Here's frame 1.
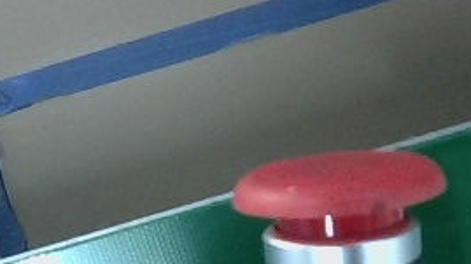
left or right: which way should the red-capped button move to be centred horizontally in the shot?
left

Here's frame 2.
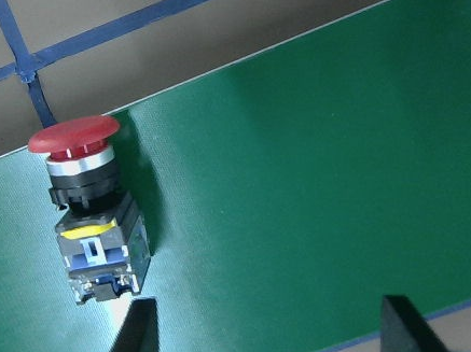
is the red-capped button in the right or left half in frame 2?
left

